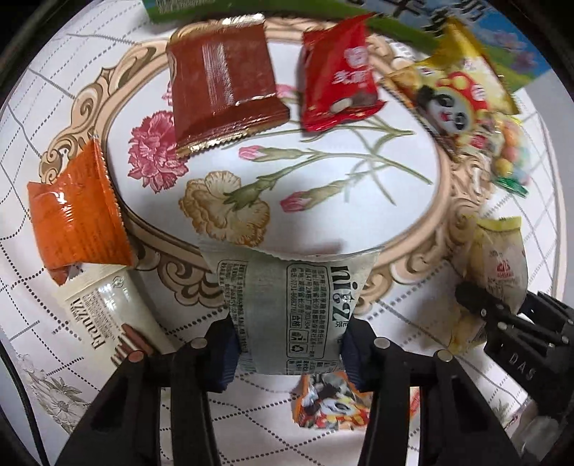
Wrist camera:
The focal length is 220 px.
For this image, is the spot at (x=404, y=195) less than 60mm away from the camera?
a: Yes
b: No
b
Check whether the distance from the camera to the spot at (x=179, y=232) exceeds 80mm.
a: Yes
b: No
a
I'd like the distance from the camera to the spot at (x=378, y=400).
a: 24mm
b: 91mm
c: 47mm
c
checking depth order, the spot at (x=275, y=352) or the spot at (x=370, y=228) nearer the camera?
a: the spot at (x=275, y=352)
b: the spot at (x=370, y=228)
a
